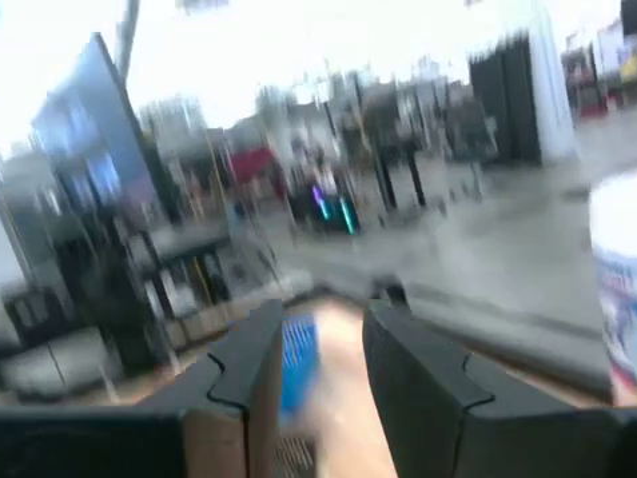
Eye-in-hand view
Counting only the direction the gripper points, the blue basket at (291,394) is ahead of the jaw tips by 0.32 m.
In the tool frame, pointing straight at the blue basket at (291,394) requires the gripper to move down.
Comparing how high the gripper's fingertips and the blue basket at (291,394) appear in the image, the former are higher.
